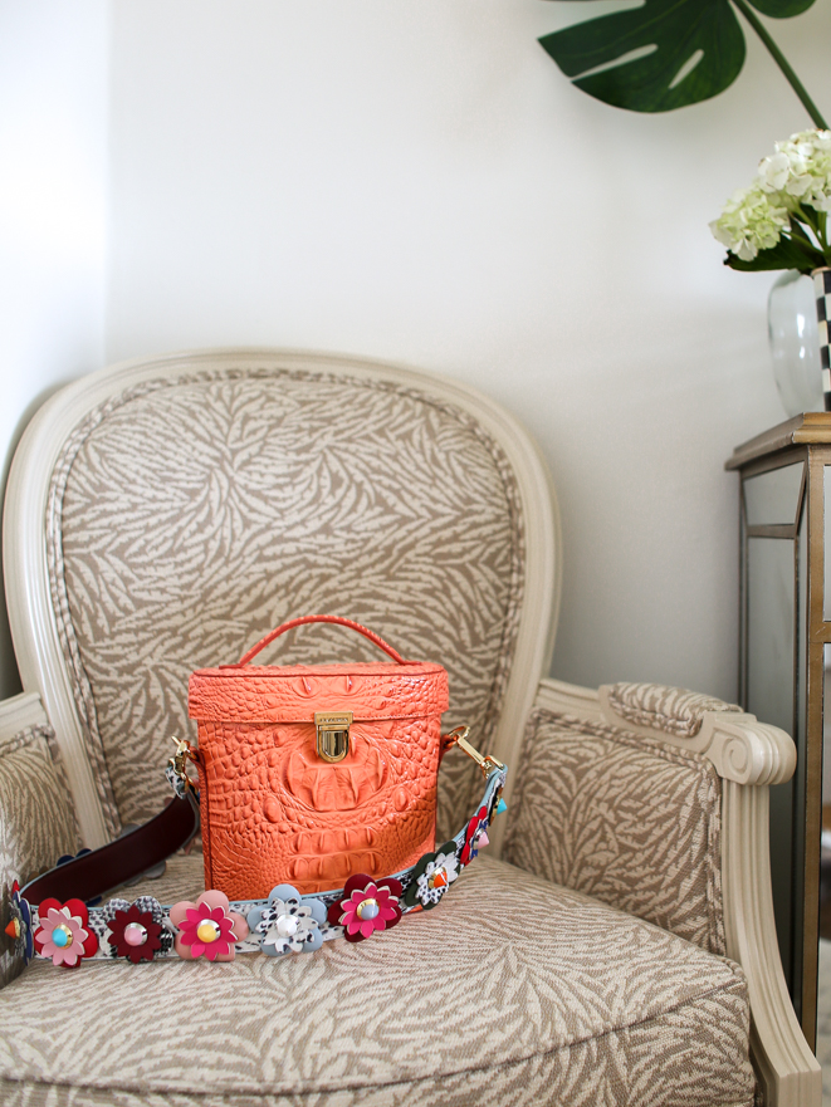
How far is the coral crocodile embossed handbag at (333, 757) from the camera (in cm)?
89.3
